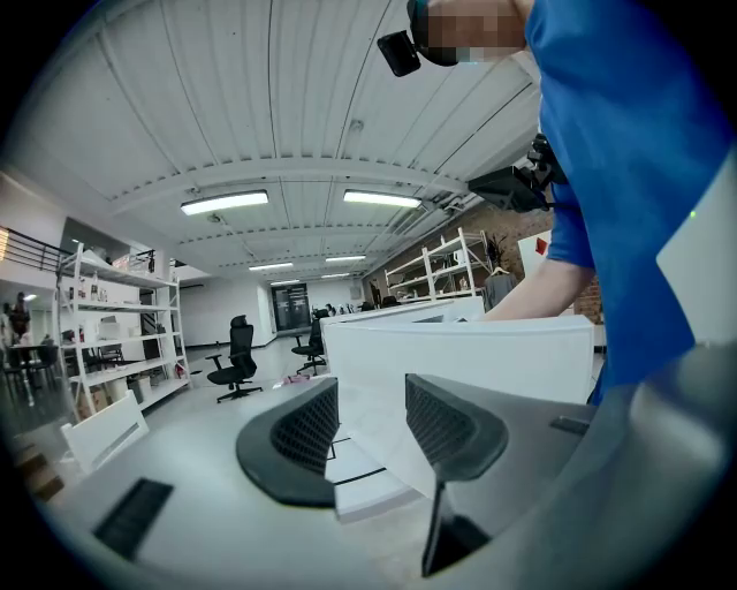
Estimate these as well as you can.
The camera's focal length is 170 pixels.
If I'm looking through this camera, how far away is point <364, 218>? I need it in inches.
I'd say 140.2in.
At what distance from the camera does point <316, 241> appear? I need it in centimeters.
Maybe 414.1cm.
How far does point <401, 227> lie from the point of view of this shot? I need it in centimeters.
I'd estimate 375.2cm.
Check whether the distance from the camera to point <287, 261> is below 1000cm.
Yes
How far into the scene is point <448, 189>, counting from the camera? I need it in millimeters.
I'd estimate 2441mm.
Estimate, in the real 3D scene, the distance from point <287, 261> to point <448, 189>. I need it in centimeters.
That's roughly 416.6cm.
